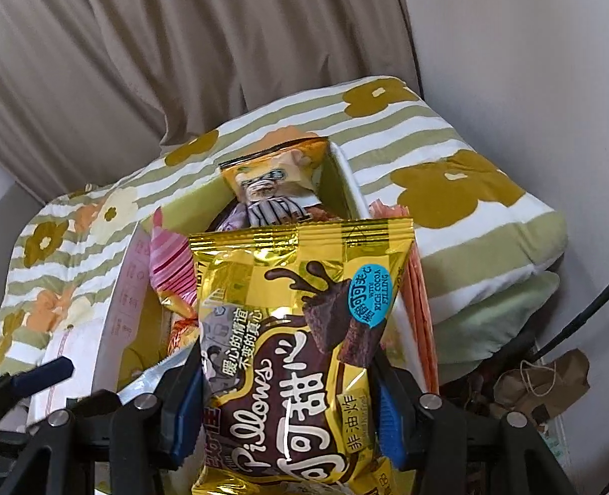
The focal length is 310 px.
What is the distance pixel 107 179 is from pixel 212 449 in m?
1.816

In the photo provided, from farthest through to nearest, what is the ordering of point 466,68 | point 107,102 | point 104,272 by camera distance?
1. point 107,102
2. point 104,272
3. point 466,68

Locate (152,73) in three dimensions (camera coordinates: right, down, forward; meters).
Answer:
(-0.627, -0.748, 1.040)

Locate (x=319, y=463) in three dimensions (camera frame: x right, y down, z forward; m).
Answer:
(0.006, 0.068, 0.080)

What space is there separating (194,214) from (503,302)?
51.0 centimetres

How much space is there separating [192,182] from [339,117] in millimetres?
535

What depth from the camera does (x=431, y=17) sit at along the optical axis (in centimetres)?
76.9

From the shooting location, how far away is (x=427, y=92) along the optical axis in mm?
1108

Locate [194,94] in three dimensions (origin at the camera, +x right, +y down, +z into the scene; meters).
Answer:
(-0.468, -0.674, 1.170)

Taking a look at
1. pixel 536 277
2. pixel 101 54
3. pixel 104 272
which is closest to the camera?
pixel 536 277

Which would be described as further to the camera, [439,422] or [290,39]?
[290,39]

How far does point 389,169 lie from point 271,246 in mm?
635

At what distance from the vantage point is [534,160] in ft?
1.951

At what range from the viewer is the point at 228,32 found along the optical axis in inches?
39.67

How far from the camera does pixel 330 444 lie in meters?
0.082

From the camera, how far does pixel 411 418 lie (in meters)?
0.070

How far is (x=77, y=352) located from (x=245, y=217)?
0.412 m

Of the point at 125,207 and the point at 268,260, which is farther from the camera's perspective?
the point at 125,207

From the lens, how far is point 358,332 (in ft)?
0.306

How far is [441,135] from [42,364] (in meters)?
0.851

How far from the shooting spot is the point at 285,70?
3.862 feet

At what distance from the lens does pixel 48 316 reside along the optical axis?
79.5 centimetres

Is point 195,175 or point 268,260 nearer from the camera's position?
point 268,260
